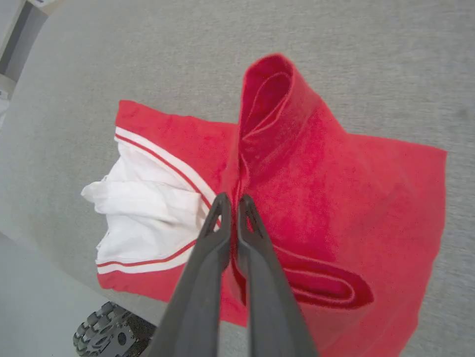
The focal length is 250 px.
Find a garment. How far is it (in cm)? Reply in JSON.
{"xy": [353, 198], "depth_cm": 14.8}
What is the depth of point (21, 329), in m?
1.071
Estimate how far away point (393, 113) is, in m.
0.173
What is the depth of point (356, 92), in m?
0.187
